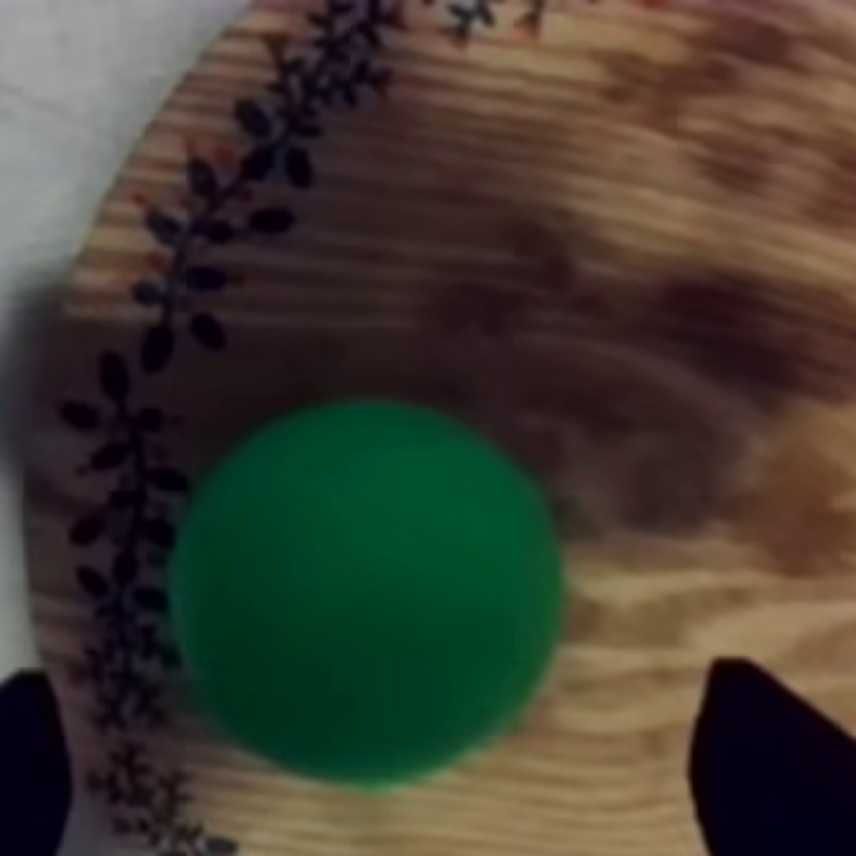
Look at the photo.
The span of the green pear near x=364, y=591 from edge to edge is 0.061 metres.
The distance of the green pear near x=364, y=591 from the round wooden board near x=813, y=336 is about 0.107 metres.
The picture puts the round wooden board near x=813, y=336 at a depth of 0.186 metres.
